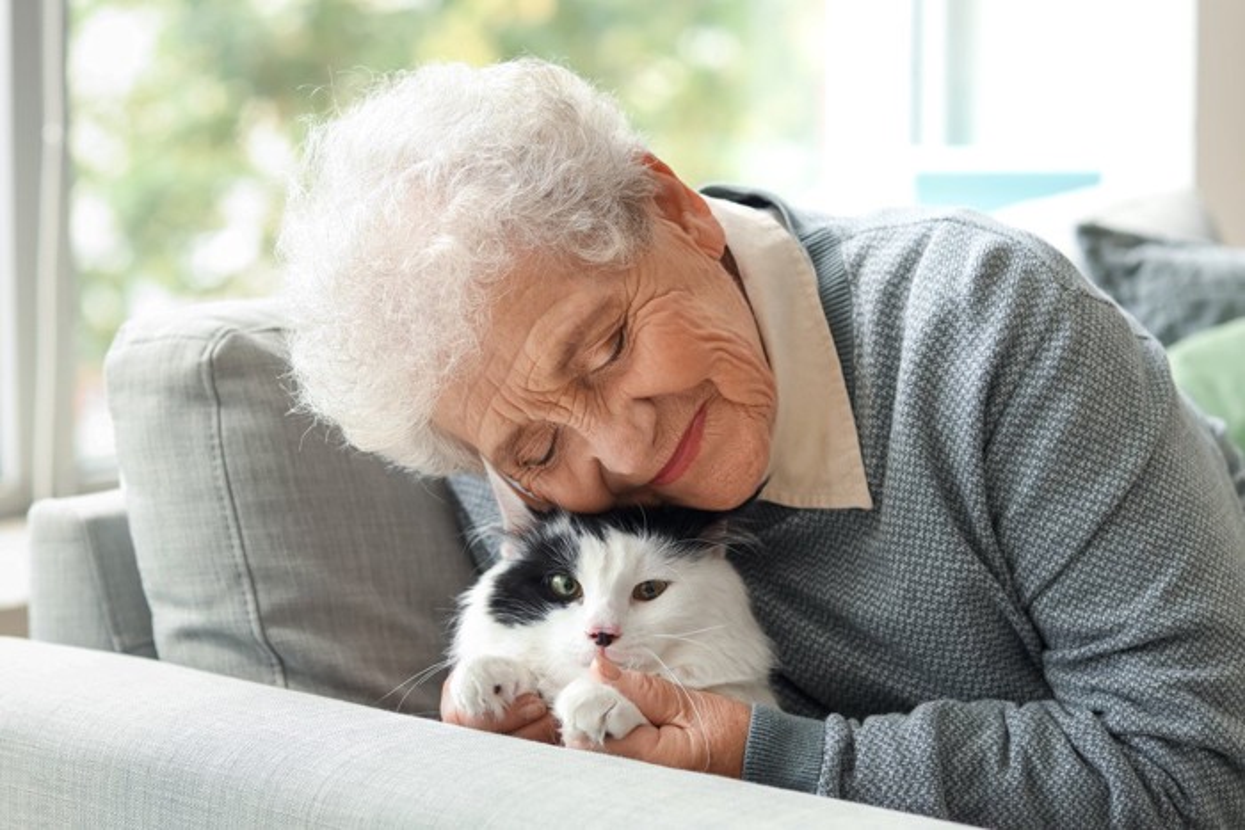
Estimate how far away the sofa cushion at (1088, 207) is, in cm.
202.3
